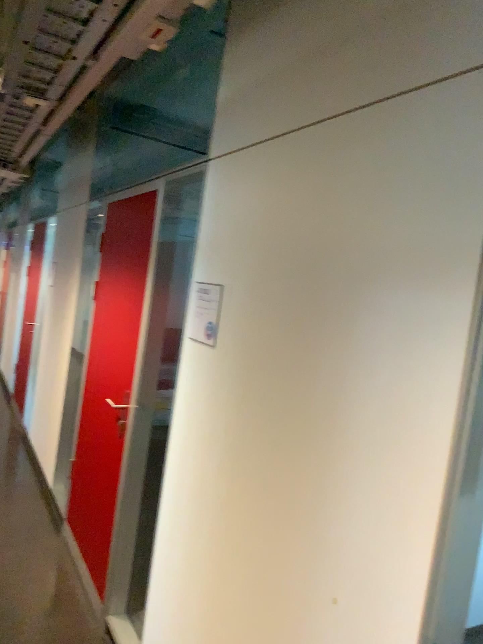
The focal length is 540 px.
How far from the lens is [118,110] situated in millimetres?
3875

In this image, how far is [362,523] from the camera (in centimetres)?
110

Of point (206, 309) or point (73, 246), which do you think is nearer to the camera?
point (206, 309)

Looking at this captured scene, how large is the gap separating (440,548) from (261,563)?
57cm

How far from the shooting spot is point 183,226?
237 cm

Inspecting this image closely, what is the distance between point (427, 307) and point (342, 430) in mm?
340

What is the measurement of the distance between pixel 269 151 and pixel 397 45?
0.50m

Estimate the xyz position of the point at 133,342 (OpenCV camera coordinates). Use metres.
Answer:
(-0.49, 0.13, 2.47)

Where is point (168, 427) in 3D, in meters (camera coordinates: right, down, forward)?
(-0.27, 0.42, 2.01)

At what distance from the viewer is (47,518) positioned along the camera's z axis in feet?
11.6

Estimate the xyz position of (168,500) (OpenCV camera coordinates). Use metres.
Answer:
(-0.26, 0.67, 1.94)

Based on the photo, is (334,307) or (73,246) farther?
(73,246)

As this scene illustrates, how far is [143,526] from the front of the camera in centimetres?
240

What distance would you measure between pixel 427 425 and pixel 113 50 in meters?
1.29

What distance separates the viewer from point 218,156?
6.15 feet

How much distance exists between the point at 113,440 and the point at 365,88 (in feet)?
6.53

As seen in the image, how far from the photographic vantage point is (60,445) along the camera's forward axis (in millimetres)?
3529

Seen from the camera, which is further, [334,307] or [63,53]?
[63,53]

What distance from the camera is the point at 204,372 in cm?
180

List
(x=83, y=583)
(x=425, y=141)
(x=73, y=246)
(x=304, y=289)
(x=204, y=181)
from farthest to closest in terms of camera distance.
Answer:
(x=73, y=246) > (x=83, y=583) > (x=204, y=181) > (x=304, y=289) > (x=425, y=141)

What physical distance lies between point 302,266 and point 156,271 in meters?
1.23

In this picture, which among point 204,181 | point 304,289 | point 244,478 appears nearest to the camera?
point 304,289

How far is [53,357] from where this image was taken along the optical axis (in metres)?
4.14
